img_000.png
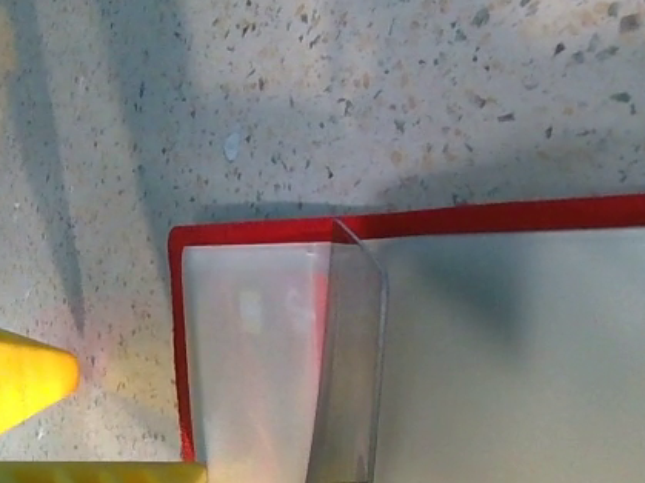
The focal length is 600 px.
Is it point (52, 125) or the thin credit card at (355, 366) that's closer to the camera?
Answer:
The thin credit card at (355, 366).
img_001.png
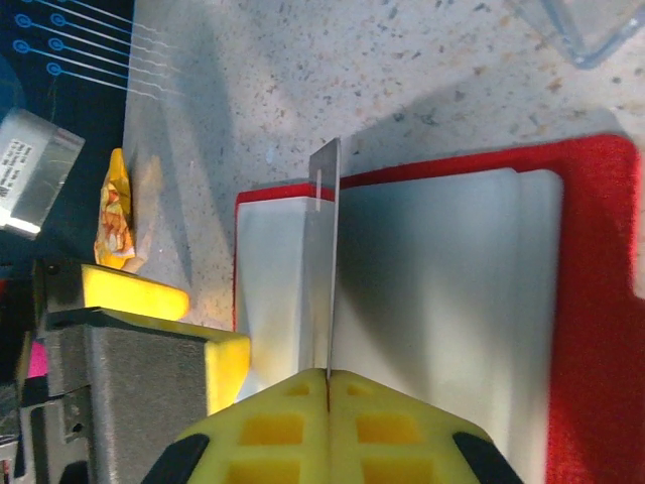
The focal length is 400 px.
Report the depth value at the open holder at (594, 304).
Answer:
Around 7.2cm.
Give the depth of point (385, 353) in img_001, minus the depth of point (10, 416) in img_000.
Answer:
-10.6cm.
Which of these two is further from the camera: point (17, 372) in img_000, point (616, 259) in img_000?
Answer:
Point (17, 372) in img_000.
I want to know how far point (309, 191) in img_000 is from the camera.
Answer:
Around 14.9cm.
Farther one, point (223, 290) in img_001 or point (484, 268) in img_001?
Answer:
Point (223, 290) in img_001.
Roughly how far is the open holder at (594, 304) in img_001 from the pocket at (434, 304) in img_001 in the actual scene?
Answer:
Around 3.7cm.
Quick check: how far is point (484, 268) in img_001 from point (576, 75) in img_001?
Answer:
Around 4.4cm.
